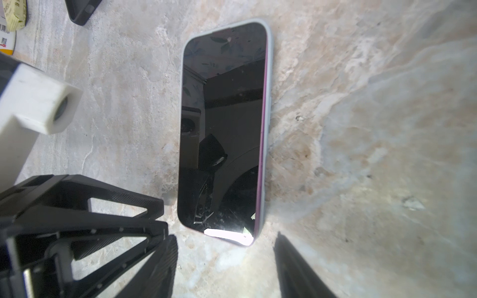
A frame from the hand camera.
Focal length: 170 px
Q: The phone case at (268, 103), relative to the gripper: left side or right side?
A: right
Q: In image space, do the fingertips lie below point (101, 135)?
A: yes
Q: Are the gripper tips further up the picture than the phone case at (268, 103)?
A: no
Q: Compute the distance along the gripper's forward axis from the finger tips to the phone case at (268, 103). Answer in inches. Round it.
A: approximately 2 in
